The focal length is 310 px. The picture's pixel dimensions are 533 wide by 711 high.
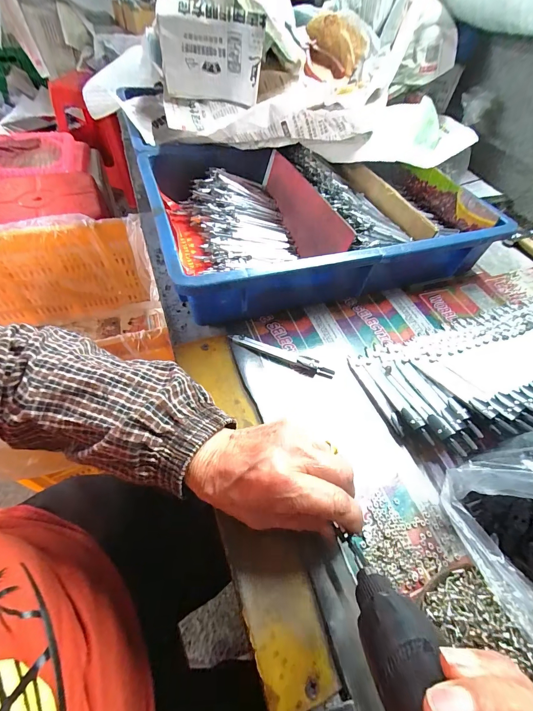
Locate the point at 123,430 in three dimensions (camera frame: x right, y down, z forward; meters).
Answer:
(-0.097, 0.052, 0.214)

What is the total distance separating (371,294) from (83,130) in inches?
85.21

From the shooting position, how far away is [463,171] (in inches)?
21.39

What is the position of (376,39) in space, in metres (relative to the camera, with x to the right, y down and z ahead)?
(0.169, -0.481, 0.478)

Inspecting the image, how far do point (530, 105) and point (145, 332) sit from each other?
27.81 inches

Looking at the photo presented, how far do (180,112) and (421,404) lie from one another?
52.3 centimetres

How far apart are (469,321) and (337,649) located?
0.356 meters

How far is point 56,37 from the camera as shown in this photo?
1745 millimetres

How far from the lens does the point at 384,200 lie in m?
0.413

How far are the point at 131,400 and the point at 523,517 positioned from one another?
1.010 feet

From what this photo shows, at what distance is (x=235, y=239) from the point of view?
409mm

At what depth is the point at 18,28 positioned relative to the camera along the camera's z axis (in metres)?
1.744

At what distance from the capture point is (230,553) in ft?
0.756

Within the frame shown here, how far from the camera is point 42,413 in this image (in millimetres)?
232

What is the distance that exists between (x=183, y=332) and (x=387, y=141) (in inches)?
15.68

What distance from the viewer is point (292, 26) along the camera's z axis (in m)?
0.542

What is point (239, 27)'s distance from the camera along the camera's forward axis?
0.403 meters

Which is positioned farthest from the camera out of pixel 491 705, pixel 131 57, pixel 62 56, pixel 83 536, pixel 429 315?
pixel 62 56

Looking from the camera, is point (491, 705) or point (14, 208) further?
point (14, 208)

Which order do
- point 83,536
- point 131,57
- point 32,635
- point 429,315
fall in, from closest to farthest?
point 32,635 → point 83,536 → point 429,315 → point 131,57

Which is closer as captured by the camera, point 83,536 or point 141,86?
point 83,536

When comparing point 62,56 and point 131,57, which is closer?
point 131,57

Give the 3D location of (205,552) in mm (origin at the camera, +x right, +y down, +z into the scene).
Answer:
(-80, 260, 408)
